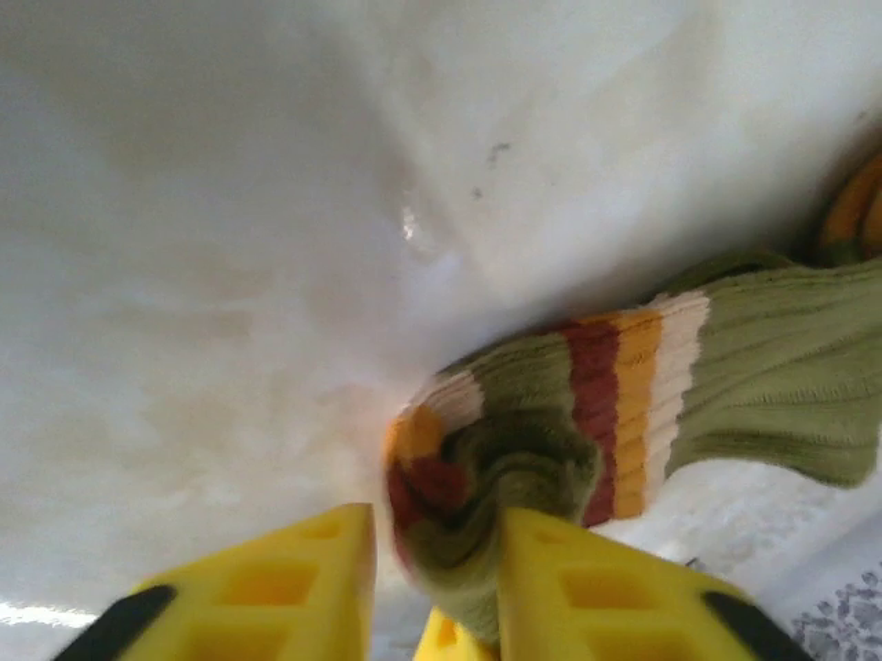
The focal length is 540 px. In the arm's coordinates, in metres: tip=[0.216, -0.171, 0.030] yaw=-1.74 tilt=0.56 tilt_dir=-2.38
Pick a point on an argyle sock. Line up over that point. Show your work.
Argyle sock: at (751, 361)
Spot straight below the gripper: (433, 527)
Gap right in the picture ≈ 0.073 m
Gap up in the picture ≈ 0.008 m
Picture right, in the arm's axes = (cos(yaw), sin(yaw)) = (cos(-1.74), sin(-1.74)) = (-0.168, -0.986)
Picture up, in the arm's axes = (-sin(yaw), cos(yaw)) = (0.986, -0.168)
Move = gap right · picture right + gap up · picture up = 0.073 · (-0.168, -0.986) + 0.008 · (0.986, -0.168) = (-0.004, -0.073) m
Goal = tip + move = (0.216, -0.171) + (-0.004, -0.073) = (0.212, -0.244) m
Length of the move = √((-0.004)² + (-0.073)²) = 0.073 m
Lined up already (within 0.02 m)? 0.073 ≥ 0.02, so no
